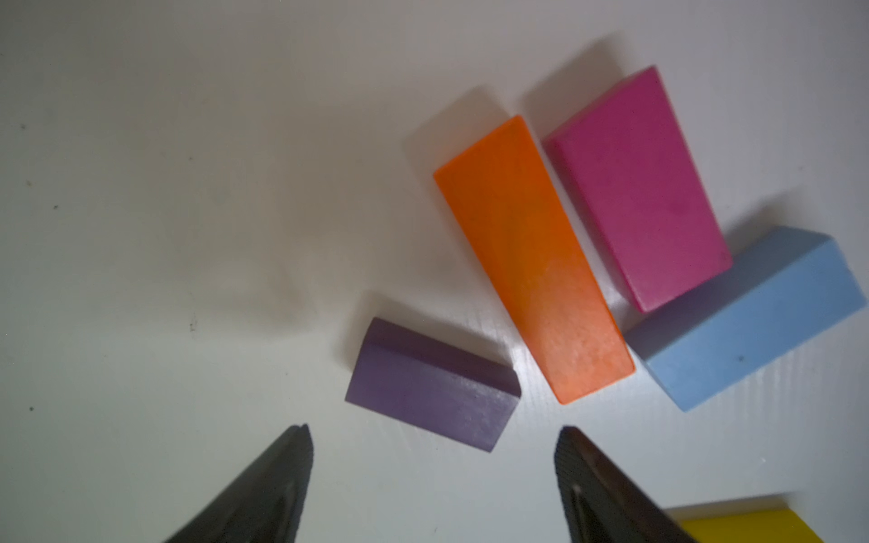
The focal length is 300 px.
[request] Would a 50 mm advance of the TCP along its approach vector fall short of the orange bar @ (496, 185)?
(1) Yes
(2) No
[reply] 2
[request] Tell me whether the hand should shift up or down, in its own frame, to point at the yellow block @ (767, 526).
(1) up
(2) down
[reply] 2
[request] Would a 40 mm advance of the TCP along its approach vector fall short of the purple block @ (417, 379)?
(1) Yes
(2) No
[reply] 2
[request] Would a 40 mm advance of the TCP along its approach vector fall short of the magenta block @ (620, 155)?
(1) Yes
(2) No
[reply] 2
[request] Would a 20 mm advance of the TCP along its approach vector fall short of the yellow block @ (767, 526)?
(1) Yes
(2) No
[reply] 2
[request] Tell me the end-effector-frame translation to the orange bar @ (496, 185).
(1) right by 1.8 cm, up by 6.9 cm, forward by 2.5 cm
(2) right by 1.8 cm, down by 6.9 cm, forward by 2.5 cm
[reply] 1
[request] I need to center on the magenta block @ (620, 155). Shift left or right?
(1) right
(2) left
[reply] 1
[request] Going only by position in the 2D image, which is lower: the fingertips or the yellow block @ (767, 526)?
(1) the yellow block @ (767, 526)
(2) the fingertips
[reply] 1
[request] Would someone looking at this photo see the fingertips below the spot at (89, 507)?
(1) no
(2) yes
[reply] 1
